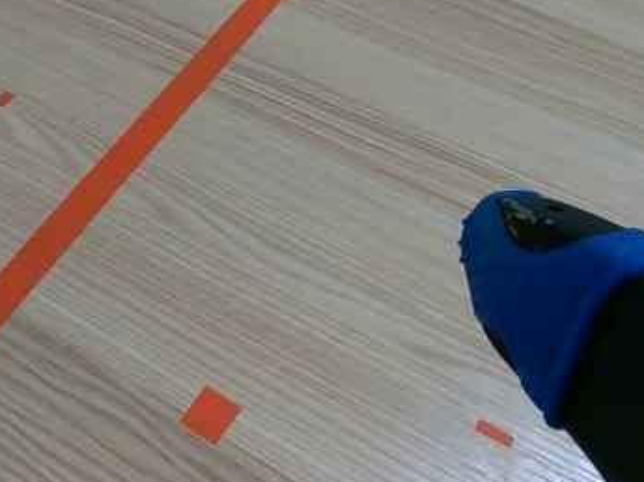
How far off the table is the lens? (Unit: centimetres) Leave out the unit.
31.3
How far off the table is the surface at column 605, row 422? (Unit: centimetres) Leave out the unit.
22.7
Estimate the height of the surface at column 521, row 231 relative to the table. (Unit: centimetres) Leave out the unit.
23.1
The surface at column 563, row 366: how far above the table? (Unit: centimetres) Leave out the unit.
22.7
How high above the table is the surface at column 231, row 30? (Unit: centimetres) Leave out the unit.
0.0
